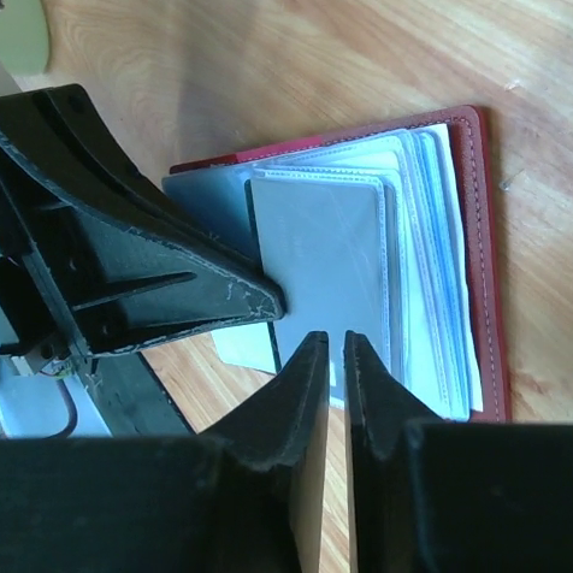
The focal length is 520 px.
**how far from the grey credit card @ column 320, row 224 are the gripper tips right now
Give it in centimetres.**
About 4.6 centimetres.

